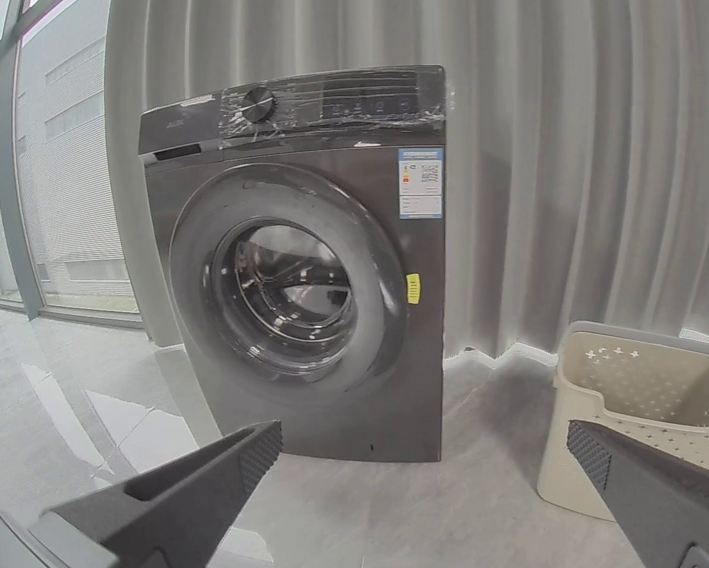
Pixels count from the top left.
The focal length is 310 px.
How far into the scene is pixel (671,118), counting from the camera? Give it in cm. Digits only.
57.3
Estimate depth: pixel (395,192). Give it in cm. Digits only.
47.0
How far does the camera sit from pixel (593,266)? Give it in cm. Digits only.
83.3
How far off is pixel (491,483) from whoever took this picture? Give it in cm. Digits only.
60.6
